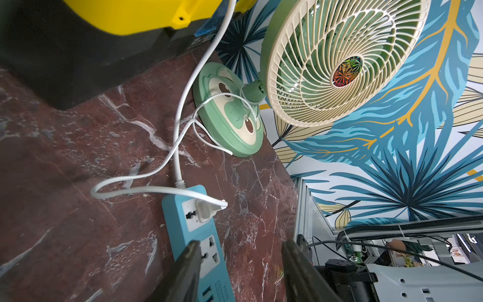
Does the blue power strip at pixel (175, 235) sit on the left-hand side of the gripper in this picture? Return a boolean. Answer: True
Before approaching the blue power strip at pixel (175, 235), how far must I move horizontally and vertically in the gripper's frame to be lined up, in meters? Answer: 0.078 metres left; 0.088 metres down.
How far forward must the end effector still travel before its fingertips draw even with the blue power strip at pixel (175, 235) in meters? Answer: Approximately 0.074 metres.
